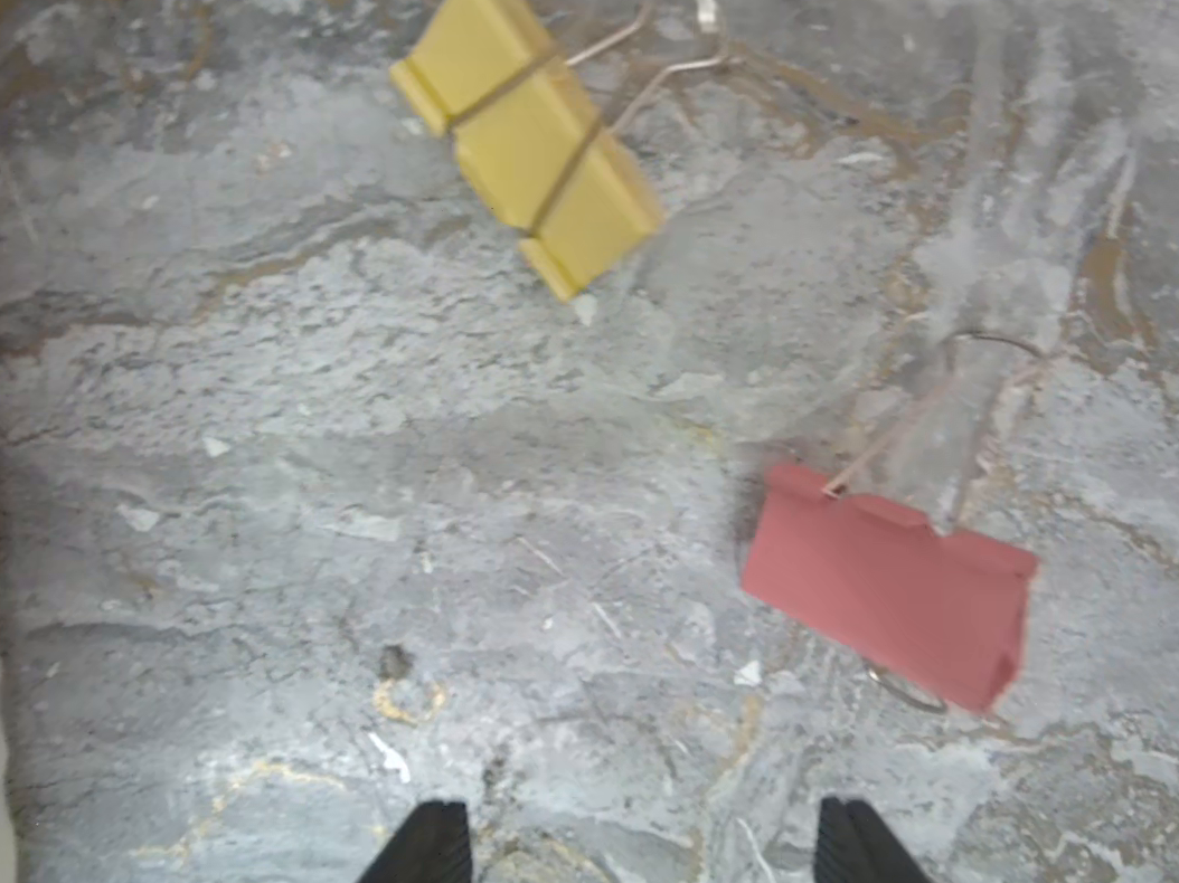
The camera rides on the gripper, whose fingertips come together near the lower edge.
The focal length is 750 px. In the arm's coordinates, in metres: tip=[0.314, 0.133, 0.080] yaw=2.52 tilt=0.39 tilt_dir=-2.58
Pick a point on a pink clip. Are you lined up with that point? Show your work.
Pink clip: pixel (892, 587)
Spot straight below the gripper: (602, 622)
Gap right in the image ≈ 0.049 m
Gap up in the image ≈ 0.017 m
Image right, in the arm's axes = (cos(yaw), sin(yaw)) = (cos(2.52), sin(2.52)) = (-0.813, 0.582)
Image up, in the arm's axes = (-sin(yaw), cos(yaw)) = (-0.582, -0.813)
Move = gap right · image right + gap up · image up = 0.049 · (-0.813, 0.582) + 0.017 · (-0.582, -0.813) = (-0.050, 0.015) m
Target = tip + move = (0.314, 0.133) + (-0.050, 0.015) = (0.264, 0.148) m
Distance to move = √((-0.050)² + 0.015²) = 0.052 m
Lined up (within 0.02 m)? 0.052 ≥ 0.02, so no
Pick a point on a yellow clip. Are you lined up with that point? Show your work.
Yellow clip: pixel (522, 132)
Spot straight below the gripper: (602, 622)
Gap right in the image ≈ -0.016 m
Gap up in the image ≈ 0.093 m
Image right, in the arm's axes = (cos(yaw), sin(yaw)) = (cos(2.52), sin(2.52)) = (-0.813, 0.582)
Image up, in the arm's axes = (-sin(yaw), cos(yaw)) = (-0.582, -0.813)
Move = gap right · image right + gap up · image up = -0.016 · (-0.813, 0.582) + 0.093 · (-0.582, -0.813) = (-0.041, -0.085) m
Target = tip + move = (0.314, 0.133) + (-0.041, -0.085) = (0.273, 0.048) m
Distance to move = √((-0.041)² + (-0.085)²) = 0.094 m
Lined up (within 0.02 m)? 0.094 ≥ 0.02, so no
